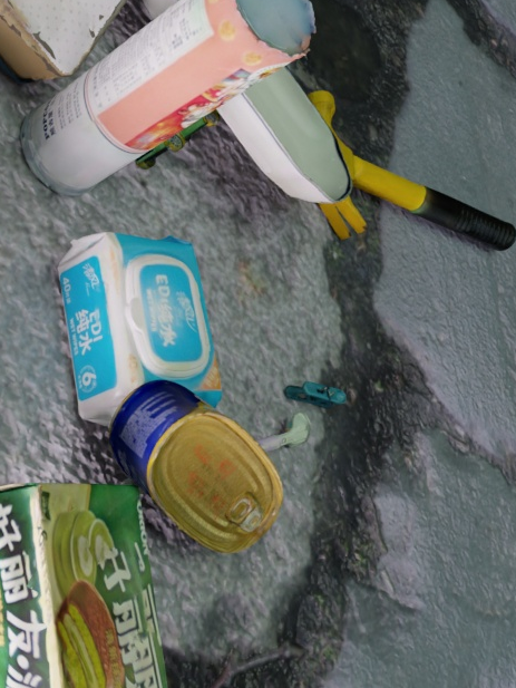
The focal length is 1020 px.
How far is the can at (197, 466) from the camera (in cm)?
66.4
